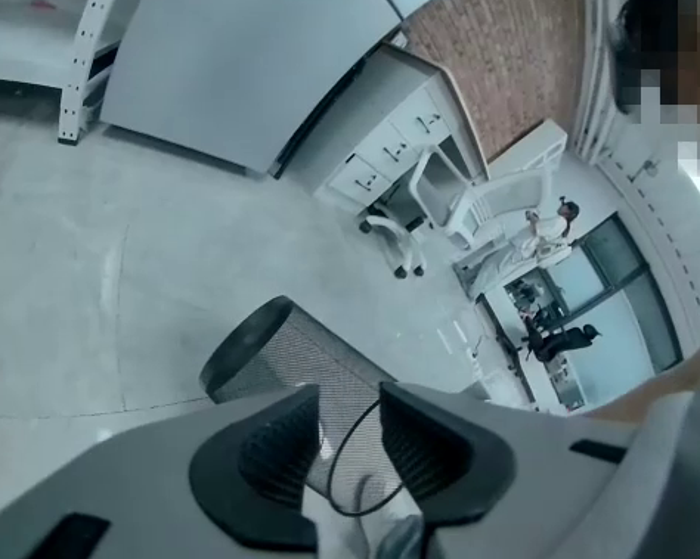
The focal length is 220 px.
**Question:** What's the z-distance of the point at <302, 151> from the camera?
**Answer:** The point at <302, 151> sits about 41.7 in away.

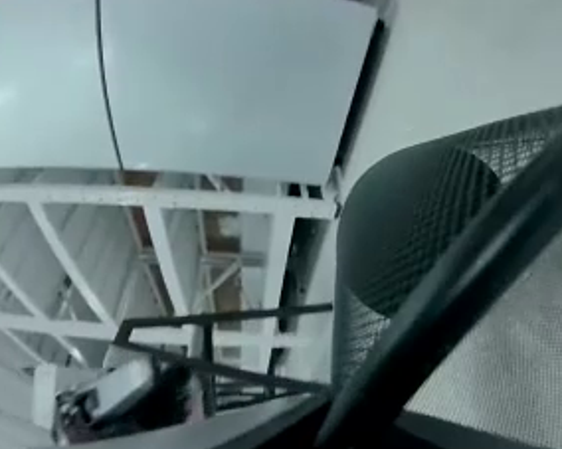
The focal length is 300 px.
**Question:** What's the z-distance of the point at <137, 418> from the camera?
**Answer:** The point at <137, 418> sits about 9.2 in away.

